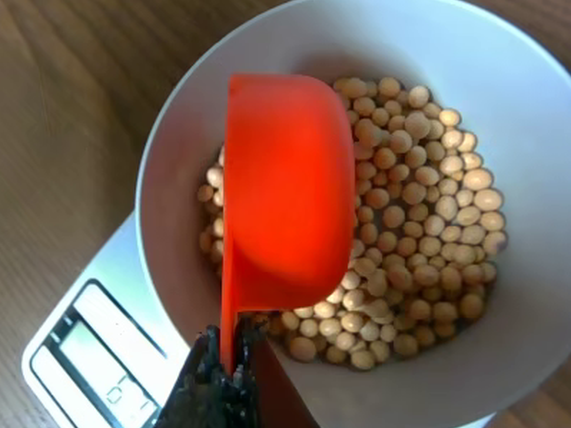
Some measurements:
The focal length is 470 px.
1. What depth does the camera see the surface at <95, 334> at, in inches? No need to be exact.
8 inches.
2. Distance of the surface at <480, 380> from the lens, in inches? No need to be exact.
5 inches.
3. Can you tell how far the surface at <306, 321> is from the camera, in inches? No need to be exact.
6 inches.
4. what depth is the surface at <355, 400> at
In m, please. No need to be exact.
0.14 meters.
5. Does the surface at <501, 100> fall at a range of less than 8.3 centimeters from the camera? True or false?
False.
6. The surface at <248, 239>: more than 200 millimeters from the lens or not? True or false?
False.
